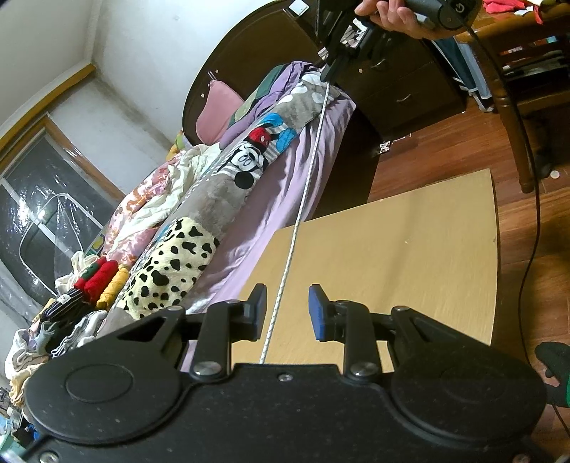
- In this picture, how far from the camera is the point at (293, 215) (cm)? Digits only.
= 78.0
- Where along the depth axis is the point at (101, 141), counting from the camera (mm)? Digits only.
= 2119
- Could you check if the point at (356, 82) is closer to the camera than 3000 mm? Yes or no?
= yes
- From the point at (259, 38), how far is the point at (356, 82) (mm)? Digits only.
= 665
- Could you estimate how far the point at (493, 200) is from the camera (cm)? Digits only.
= 24.3
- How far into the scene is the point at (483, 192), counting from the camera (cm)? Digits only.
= 26.2
